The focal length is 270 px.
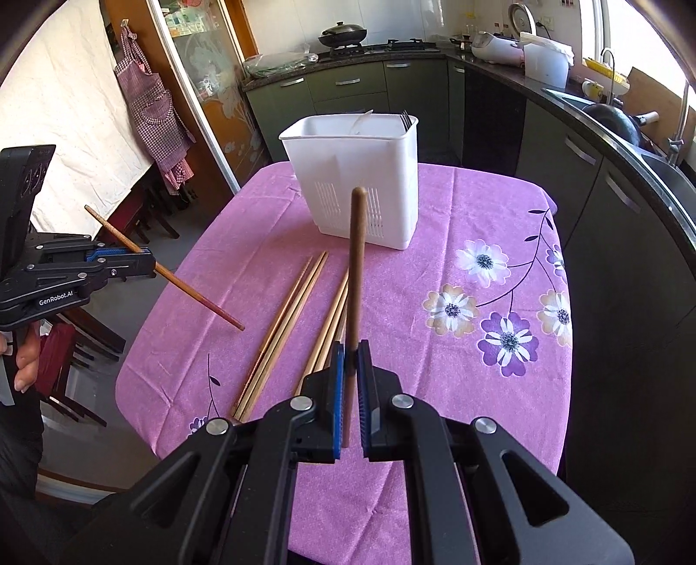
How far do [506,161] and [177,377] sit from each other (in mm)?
1264

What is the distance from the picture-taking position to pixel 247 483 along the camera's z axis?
0.157 ft

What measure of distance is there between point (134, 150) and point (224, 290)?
3.873 feet

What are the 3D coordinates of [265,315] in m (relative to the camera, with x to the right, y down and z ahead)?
(-0.099, 0.035, 0.320)

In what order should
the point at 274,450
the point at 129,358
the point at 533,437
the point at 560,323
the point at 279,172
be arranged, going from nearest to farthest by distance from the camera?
the point at 274,450, the point at 533,437, the point at 560,323, the point at 129,358, the point at 279,172

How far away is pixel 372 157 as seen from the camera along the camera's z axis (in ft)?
0.762

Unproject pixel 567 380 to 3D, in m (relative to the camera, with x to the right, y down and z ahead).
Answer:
(0.233, 0.098, 0.197)

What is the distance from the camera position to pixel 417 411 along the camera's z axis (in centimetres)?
7.5

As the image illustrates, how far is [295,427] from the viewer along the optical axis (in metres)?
0.073

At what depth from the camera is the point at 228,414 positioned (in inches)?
9.97

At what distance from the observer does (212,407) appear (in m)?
0.261

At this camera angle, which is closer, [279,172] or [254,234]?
[254,234]

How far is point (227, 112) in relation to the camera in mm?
1177

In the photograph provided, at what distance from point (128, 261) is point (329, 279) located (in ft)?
0.753

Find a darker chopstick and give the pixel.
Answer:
(358, 261)

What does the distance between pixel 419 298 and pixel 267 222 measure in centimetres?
28.1

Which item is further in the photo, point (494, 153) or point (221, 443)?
point (494, 153)

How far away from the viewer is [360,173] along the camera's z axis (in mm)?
255

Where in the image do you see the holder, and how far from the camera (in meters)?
(357, 174), 0.258 meters
